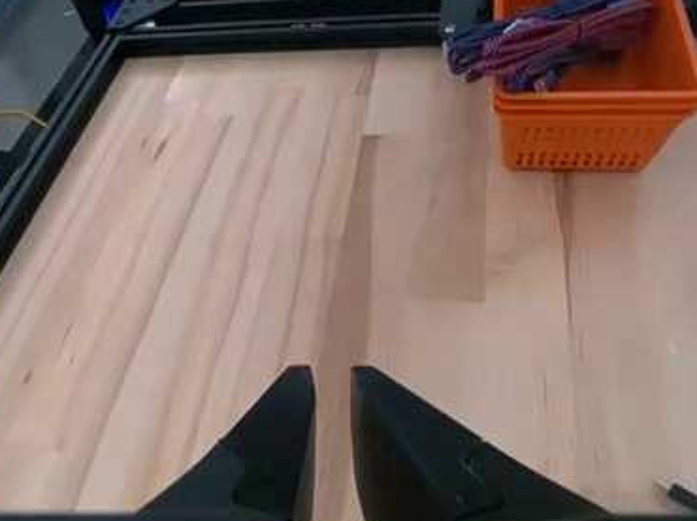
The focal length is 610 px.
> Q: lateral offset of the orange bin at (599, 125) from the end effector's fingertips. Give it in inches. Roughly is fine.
About 7 inches right, I think.
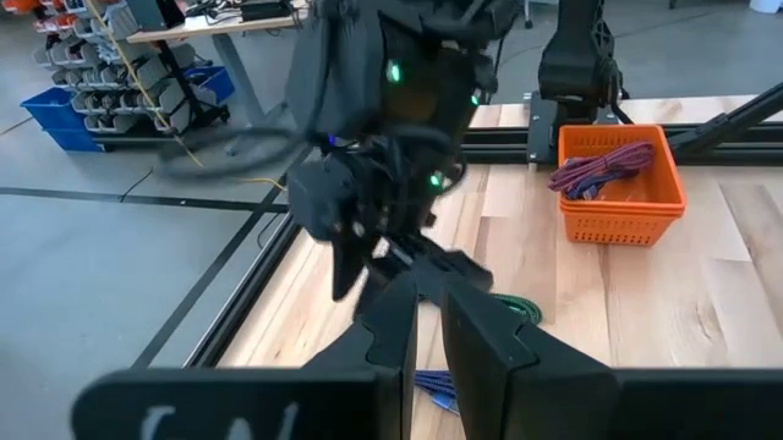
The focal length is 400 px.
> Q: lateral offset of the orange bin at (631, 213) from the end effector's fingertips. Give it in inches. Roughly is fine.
About 9 inches right, I think.
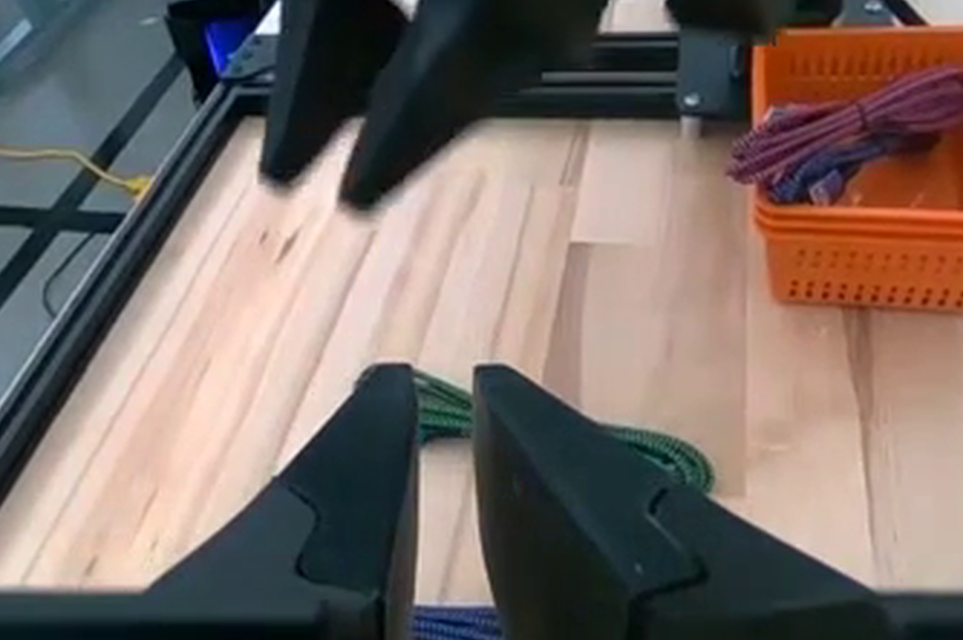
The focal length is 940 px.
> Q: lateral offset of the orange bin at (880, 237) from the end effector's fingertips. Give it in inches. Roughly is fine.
About 8 inches right, I think.
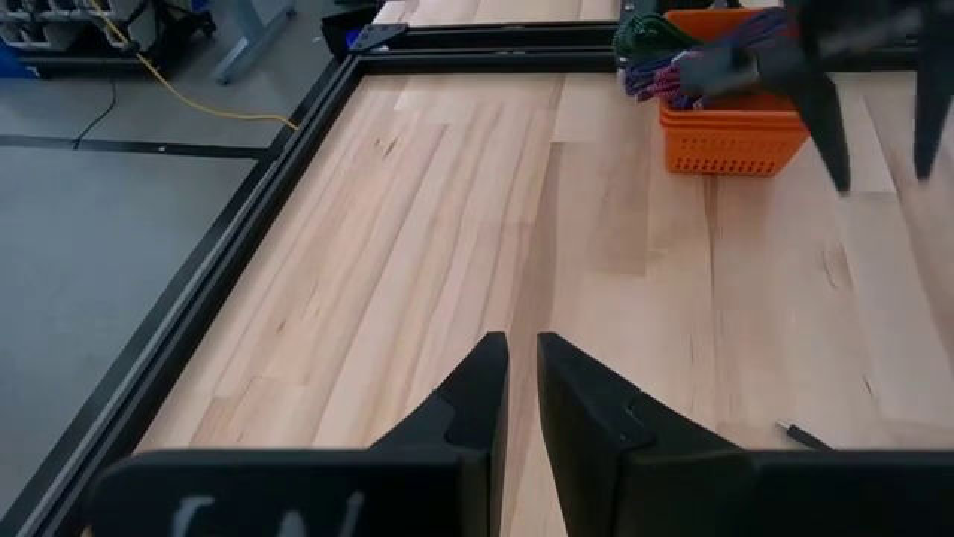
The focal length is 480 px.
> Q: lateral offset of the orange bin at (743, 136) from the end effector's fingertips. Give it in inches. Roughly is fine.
About 7 inches right, I think.
